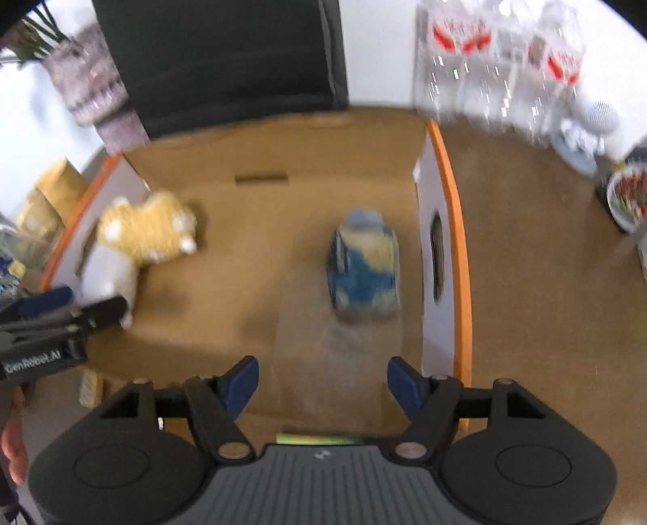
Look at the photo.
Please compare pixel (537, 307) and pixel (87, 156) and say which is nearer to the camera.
pixel (537, 307)
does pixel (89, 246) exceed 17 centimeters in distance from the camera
Yep.
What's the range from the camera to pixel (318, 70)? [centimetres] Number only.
22.3
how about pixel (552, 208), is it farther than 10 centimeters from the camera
Yep.
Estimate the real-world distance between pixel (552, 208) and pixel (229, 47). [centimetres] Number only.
35.9
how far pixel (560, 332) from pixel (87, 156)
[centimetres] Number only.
76.7
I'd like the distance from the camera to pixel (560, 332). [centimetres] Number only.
18.3
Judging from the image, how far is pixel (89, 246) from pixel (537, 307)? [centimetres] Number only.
40.6
